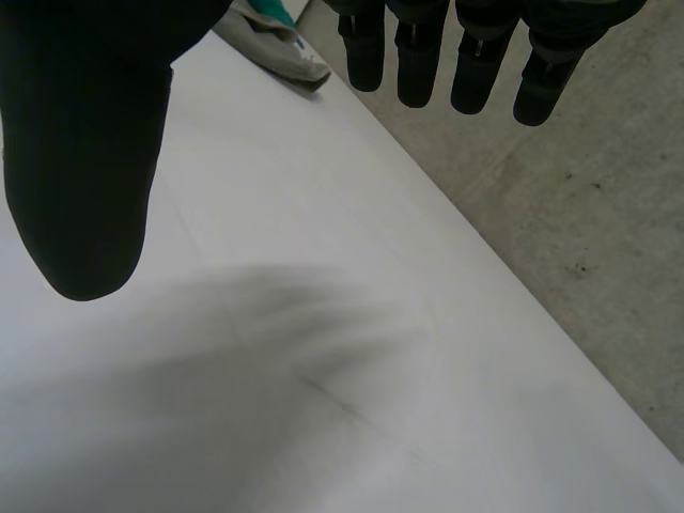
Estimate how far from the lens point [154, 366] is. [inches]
~6.6 inches
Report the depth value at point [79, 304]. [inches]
~6.5 inches
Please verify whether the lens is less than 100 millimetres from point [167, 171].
nope
